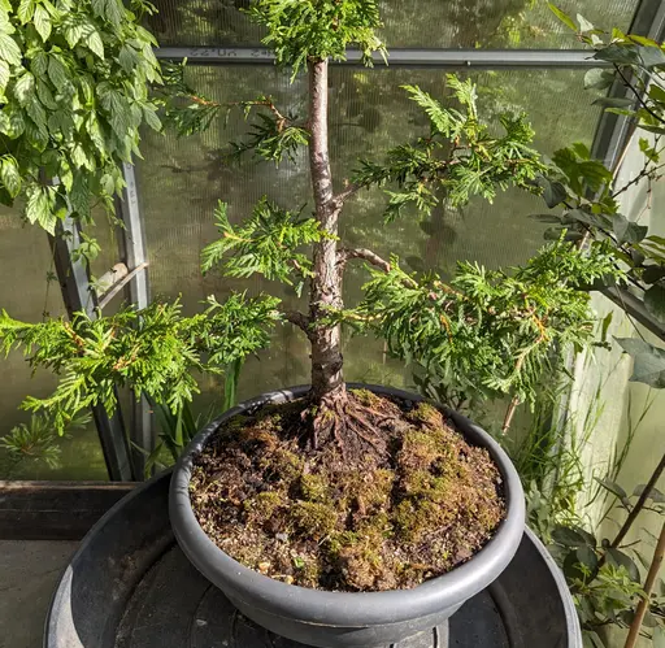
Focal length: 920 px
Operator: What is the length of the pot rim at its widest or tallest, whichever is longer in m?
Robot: I'd put the pot rim at 0.300m.
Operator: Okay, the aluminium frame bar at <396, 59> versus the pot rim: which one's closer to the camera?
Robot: The pot rim is the nearer one.
